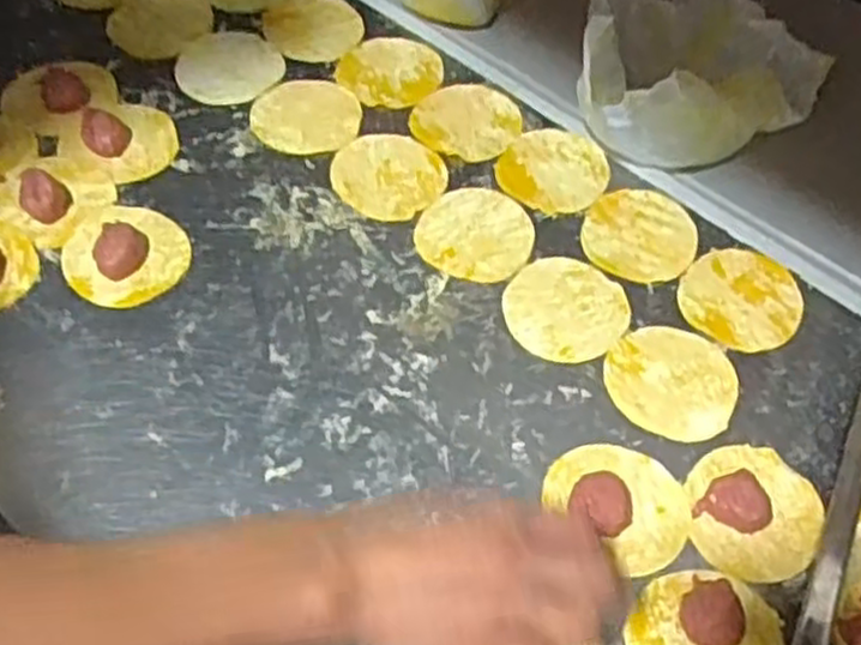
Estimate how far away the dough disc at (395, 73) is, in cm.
74.9
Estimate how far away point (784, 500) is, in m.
0.52
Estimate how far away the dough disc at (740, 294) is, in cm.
63.5
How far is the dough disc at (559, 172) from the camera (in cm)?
69.7
